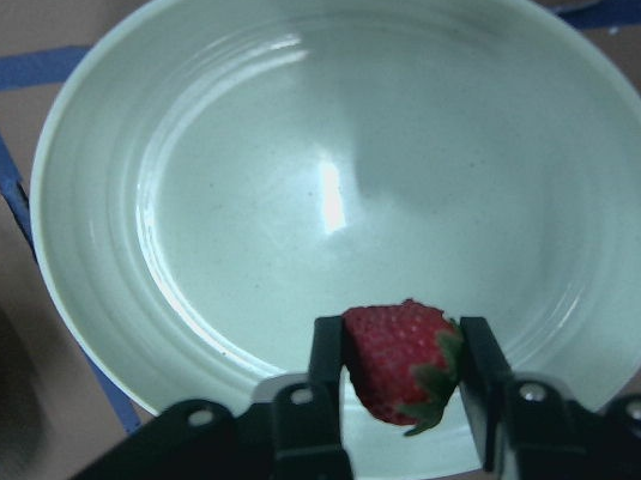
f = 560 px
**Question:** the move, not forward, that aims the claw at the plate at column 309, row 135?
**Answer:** 3 cm to the left; 6 cm up

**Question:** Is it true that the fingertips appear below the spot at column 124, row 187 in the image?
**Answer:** yes

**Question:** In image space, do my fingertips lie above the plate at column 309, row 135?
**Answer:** no

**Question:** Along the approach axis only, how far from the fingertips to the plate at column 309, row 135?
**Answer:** 2 cm

